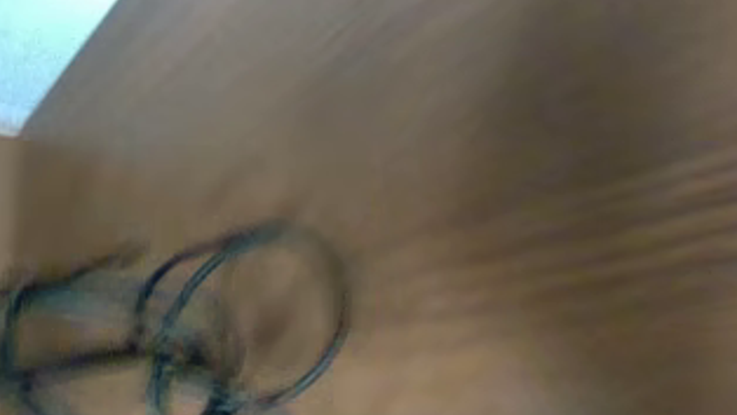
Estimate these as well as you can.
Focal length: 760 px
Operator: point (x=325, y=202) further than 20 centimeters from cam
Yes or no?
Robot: Yes.
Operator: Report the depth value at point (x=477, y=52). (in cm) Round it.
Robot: 35 centimeters.
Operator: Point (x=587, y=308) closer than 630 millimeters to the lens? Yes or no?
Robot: Yes.
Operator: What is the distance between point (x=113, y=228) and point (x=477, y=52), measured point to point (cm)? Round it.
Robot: 46 centimeters.
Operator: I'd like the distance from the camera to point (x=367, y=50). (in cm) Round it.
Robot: 43 centimeters.
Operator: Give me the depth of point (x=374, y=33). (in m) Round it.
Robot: 0.42 meters.
